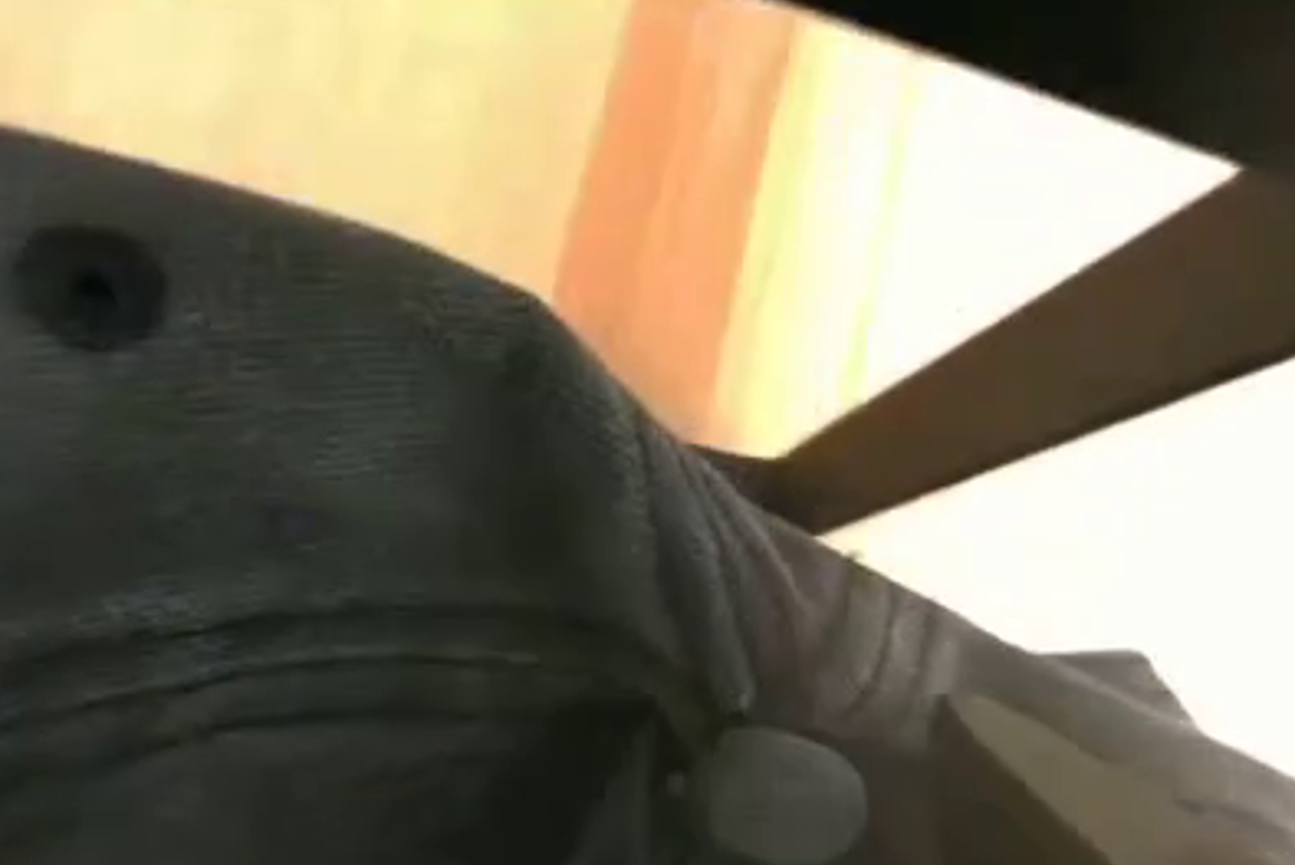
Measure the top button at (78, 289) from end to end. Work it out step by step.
Physical size ≈ 1.6 cm
Edges: (18, 289), (165, 289)
Apparent size = 165 − 18 = 147 px
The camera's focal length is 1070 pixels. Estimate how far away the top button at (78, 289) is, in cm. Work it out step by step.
Distance = focal length × physical size / apparent size = 1070 × 1.6 / 147 = 11.6 cm
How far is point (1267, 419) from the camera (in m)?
0.198
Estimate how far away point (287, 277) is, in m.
0.118
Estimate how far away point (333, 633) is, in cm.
12.0
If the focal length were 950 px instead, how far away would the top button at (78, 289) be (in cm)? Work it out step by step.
Distance = focal length × physical size / apparent size = 950 × 1.6 / 147 = 10.3 cm
